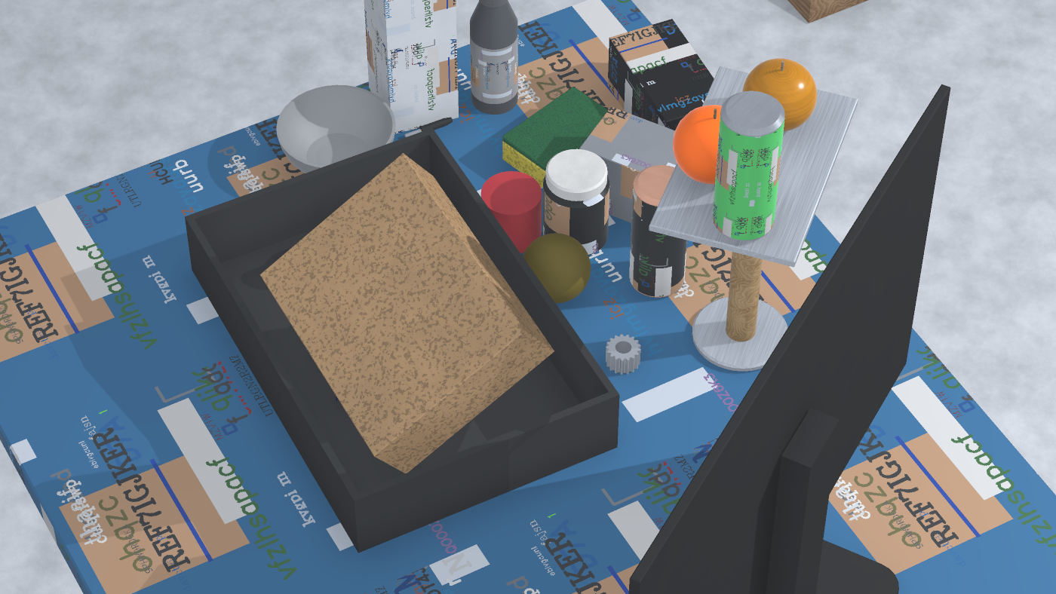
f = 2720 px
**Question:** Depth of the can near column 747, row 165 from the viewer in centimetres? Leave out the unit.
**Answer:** 225

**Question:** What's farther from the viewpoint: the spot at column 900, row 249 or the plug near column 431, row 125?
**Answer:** plug near column 431, row 125

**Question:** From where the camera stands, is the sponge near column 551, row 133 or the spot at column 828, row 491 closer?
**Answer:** spot at column 828, row 491

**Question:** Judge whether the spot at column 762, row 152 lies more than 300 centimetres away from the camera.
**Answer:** No.

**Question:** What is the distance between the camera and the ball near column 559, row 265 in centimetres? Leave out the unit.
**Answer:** 254

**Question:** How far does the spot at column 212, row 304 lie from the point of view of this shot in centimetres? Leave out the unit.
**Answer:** 259

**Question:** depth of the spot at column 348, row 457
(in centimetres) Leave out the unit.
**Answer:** 246

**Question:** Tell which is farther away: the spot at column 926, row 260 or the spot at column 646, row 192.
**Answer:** spot at column 926, row 260

